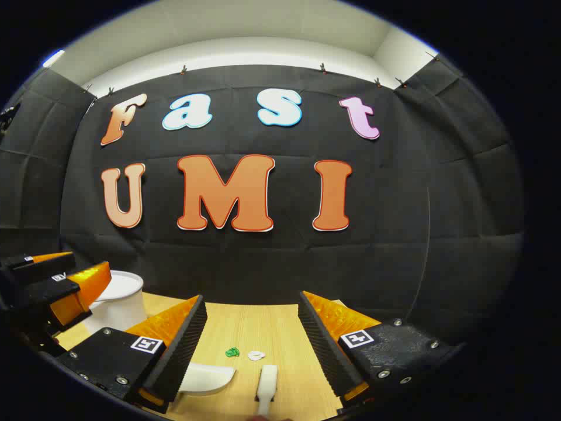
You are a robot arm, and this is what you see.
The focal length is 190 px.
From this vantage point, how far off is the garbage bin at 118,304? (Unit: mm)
~204 mm.
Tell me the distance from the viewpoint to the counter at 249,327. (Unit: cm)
~51 cm.
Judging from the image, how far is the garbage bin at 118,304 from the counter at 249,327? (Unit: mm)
~445 mm.
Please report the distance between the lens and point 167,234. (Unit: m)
~0.62 m.
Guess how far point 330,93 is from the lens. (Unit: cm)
~69 cm.
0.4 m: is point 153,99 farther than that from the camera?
Yes.
